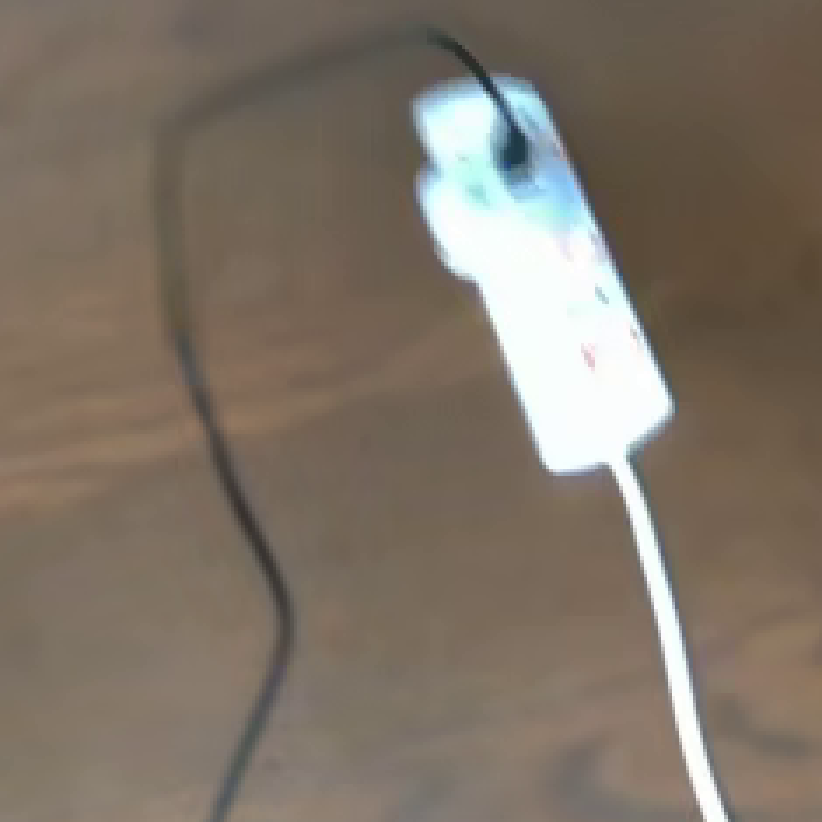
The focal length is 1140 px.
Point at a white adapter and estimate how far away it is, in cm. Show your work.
Position in the image: (512, 218)
Opposite edges: (484, 292), (599, 242)
Apparent size = sqrt((599 - 484)^2 + (292 - 242)^2) = 125 px
Physical size ≈ 6.3 cm
Distance from the camera = focal length * physical size / apparent size = 1140 * 6.3 / 125 = 57.5 cm
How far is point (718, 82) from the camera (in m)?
0.610
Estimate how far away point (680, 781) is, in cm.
48.8
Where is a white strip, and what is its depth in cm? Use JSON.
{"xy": [620, 466], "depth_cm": 53.6}
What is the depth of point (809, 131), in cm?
59.3
